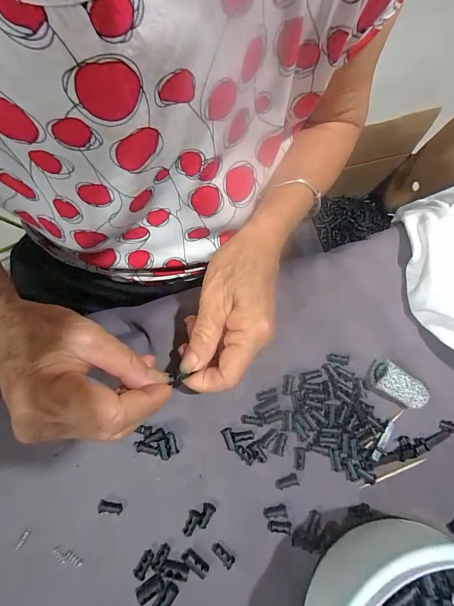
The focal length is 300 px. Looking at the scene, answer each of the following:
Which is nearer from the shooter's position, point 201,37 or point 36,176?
point 201,37

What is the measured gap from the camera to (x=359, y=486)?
0.774 feet

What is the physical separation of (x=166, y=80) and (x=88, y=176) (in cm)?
8.4

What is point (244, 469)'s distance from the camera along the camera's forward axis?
0.24 m

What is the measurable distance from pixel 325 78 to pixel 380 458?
0.29 m

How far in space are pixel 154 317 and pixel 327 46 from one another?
23.3 centimetres

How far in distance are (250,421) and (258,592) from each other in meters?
0.12

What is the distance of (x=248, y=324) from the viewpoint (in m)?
0.19

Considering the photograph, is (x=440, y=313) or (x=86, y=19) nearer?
(x=86, y=19)

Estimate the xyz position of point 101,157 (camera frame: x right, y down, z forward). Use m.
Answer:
(-0.081, -0.095, 0.192)

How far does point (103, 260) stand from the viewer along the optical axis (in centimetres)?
29.2

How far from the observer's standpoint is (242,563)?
223 millimetres

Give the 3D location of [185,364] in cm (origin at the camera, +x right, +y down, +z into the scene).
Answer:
(-2.9, 4.4, 20.9)

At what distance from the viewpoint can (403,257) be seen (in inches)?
11.43

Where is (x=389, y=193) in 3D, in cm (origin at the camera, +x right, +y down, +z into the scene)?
(42.2, -28.5, 77.2)

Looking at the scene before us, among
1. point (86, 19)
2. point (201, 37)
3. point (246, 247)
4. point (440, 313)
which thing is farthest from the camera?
point (440, 313)

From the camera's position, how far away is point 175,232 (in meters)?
0.28

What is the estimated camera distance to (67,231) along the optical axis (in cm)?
25.0

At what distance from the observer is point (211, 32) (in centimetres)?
15.1

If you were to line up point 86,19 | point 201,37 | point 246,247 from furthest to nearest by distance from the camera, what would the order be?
point 246,247 → point 201,37 → point 86,19

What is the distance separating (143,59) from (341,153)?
0.667 feet

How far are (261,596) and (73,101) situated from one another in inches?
13.55

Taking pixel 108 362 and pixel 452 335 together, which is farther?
pixel 452 335
